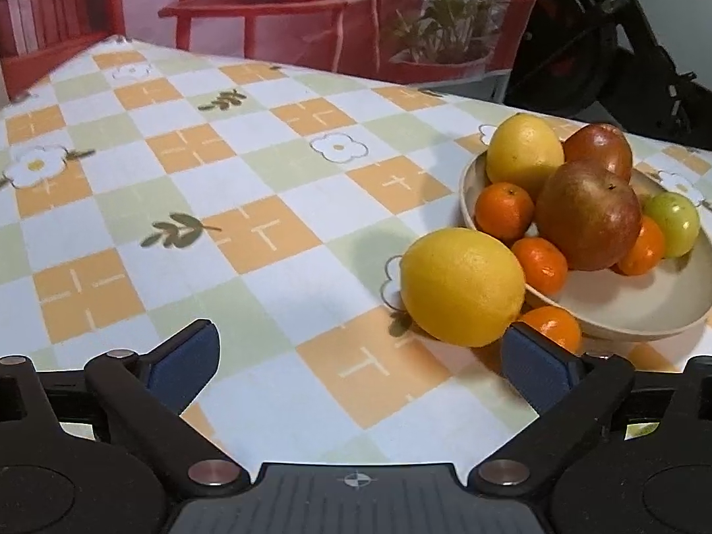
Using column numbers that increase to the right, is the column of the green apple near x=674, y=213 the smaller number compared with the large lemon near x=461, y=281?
no

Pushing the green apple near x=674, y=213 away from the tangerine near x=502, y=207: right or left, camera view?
right

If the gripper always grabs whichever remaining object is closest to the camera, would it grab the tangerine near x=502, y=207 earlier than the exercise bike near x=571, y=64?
yes

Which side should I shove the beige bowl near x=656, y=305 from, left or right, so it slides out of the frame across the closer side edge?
left

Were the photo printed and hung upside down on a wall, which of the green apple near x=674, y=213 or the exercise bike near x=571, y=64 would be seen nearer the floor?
the exercise bike

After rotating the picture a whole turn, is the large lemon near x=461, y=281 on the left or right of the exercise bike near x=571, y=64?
left

